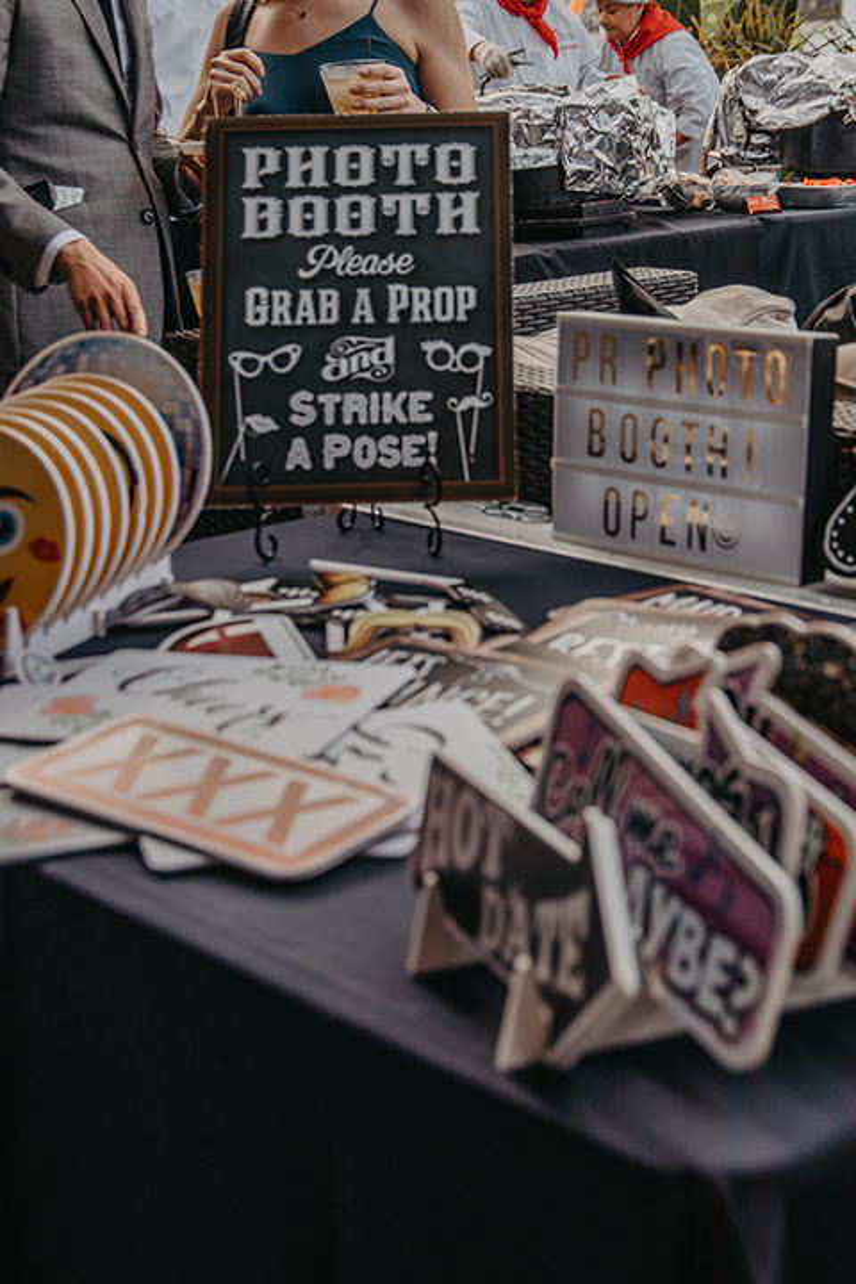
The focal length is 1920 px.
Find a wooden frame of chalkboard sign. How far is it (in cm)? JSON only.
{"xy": [359, 305], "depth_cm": 224.7}
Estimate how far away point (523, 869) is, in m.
1.435
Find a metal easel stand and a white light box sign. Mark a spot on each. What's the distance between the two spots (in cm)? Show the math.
Metal easel stand: at (428, 505), depth ≈ 225.2 cm
White light box sign: at (692, 444), depth ≈ 214.5 cm
Offset in the image plane ≈ 30.1 cm
Depth offset = 225.2 - 214.5 = 10.7 cm
Total distance = sqrt(offset in the image plane^2 + depth offset^2) = sqrt(30.1^2 + 10.7^2) = 31.9 cm
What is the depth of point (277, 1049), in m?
1.505
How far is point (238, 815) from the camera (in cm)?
162.5
